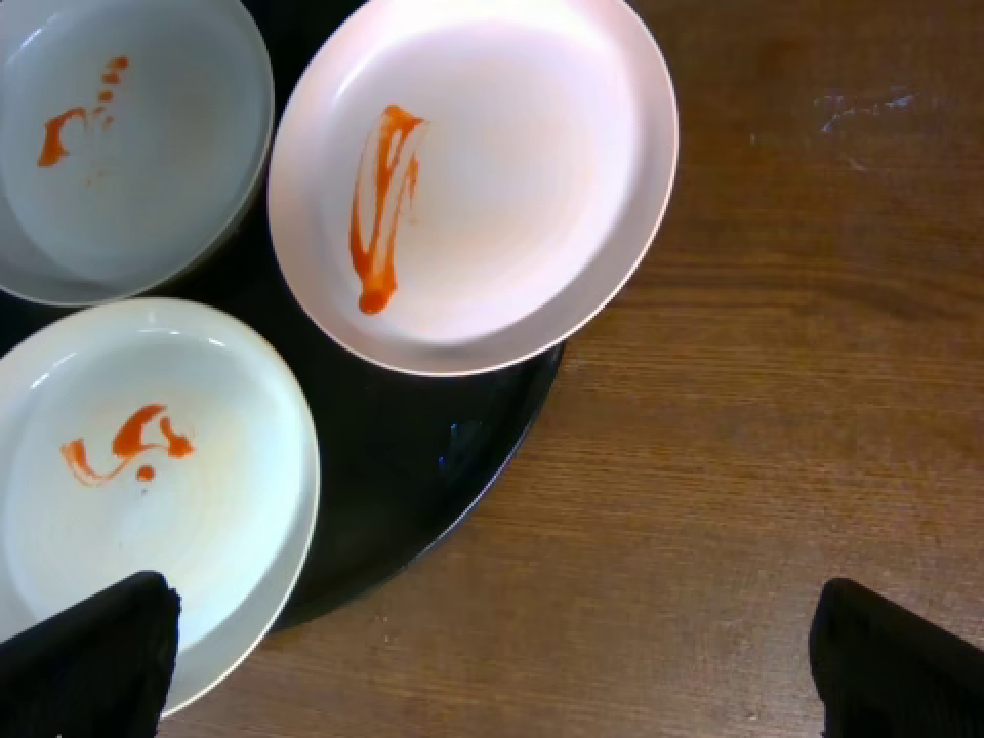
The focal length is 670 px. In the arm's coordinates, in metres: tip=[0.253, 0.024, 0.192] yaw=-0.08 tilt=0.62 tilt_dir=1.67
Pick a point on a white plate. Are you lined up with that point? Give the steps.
White plate: pixel (25, 540)
Where the gripper would land, going straight down: (548, 529)
Gap right in the picture ~ -0.238 m
Gap up in the picture ~ -0.009 m
Picture right, in the arm's axes = (cos(yaw), sin(yaw)) = (cos(-0.08), sin(-0.08)) = (0.997, -0.080)
Picture up, in the arm's axes = (-sin(yaw), cos(yaw)) = (0.080, 0.997)
Move = gap right * picture right + gap up * picture up = -0.238 * (0.997, -0.080) + (-0.009) * (0.080, 0.997) = (-0.238, 0.010) m
New position = tip + move = (0.253, 0.024) + (-0.238, 0.010) = (0.015, 0.034) m
Length of the move = sqrt((-0.238)**2 + 0.010**2) = 0.238 m
Lined up (within 0.02 m)? 0.238 >= 0.02, so no
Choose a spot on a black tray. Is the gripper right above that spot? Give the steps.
Black tray: pixel (421, 437)
Where the gripper would land, going straight down: (548, 529)
Gap right in the picture ~ -0.057 m
Gap up in the picture ~ 0.040 m
Picture right, in the arm's axes = (cos(yaw), sin(yaw)) = (cos(-0.08), sin(-0.08)) = (0.997, -0.080)
Picture up, in the arm's axes = (-sin(yaw), cos(yaw)) = (0.080, 0.997)
Move = gap right * picture right + gap up * picture up = -0.057 * (0.997, -0.080) + 0.040 * (0.080, 0.997) = (-0.054, 0.044) m
New position = tip + move = (0.253, 0.024) + (-0.054, 0.044) = (0.199, 0.068) m
Length of the move = sqrt((-0.054)**2 + 0.044**2) = 0.070 m
Lined up (within 0.02 m)? 0.070 >= 0.02, so no
